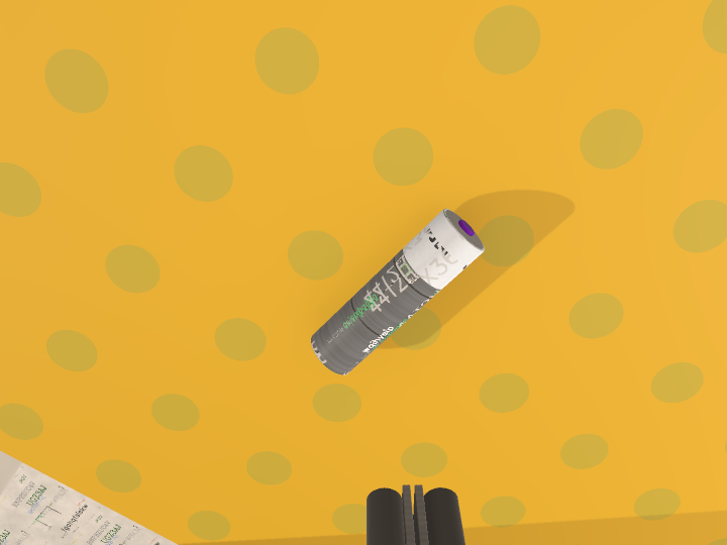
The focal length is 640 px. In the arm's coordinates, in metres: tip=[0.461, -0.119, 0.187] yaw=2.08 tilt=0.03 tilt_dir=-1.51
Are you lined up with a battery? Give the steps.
Battery: pixel (397, 292)
Going straight down, the gripper lands at: (399, 285)
Gap right in the image ≈ -0.001 m
Gap up in the image ≈ -0.002 m
Image right, in the arm's axes = (cos(yaw), sin(yaw)) = (cos(2.08), sin(2.08)) = (-0.487, 0.873)
Image up, in the arm's axes = (-sin(yaw), cos(yaw)) = (-0.873, -0.487)
Move = gap right × image right + gap up × image up = -0.001 × (-0.487, 0.873) + (-0.002) × (-0.873, -0.487) = (0.002, 0.000) m
Target = tip + move = (0.461, -0.119) + (0.002, 0.000) = (0.463, -0.119) m
Length of the move = √(0.002² + 0.000²) = 0.002 m
Lined up (within 0.02 m)? 0.002 < 0.02, so yes
